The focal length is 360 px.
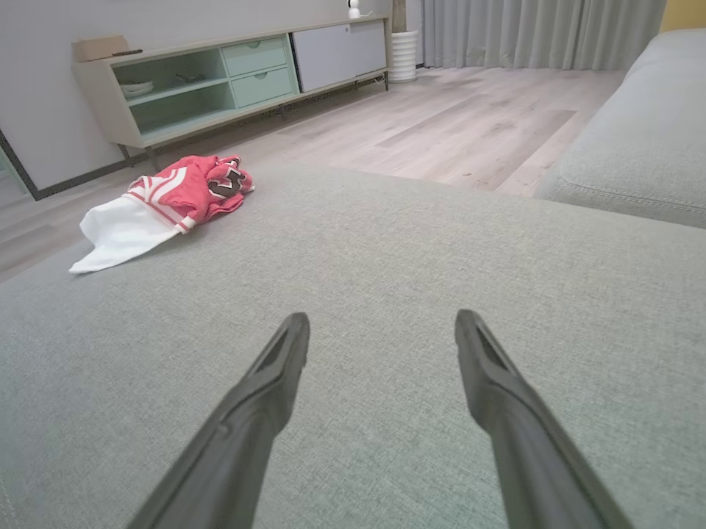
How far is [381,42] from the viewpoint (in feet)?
9.110

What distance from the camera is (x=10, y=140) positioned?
1699 mm

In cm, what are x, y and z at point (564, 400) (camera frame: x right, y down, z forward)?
(10.7, 6.9, 17.0)

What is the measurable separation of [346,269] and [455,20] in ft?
13.161

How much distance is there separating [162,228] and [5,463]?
24.3 centimetres

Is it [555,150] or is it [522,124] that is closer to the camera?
[555,150]

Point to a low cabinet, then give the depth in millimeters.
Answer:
[229, 81], 2002 millimeters

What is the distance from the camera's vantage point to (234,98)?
2052 millimetres

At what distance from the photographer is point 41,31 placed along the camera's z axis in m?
1.662

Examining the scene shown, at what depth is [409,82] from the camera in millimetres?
3185

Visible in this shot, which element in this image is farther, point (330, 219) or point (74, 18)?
point (74, 18)

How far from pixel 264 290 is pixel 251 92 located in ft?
6.987

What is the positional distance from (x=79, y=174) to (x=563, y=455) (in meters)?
2.389

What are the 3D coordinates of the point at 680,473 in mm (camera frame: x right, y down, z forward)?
(139, 89, 133)

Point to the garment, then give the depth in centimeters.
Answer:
(159, 206), 40.6 centimeters

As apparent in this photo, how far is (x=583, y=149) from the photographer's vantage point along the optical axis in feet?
1.855

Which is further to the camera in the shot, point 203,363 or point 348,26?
point 348,26

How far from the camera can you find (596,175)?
19.29 inches

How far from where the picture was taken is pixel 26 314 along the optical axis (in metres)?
0.344
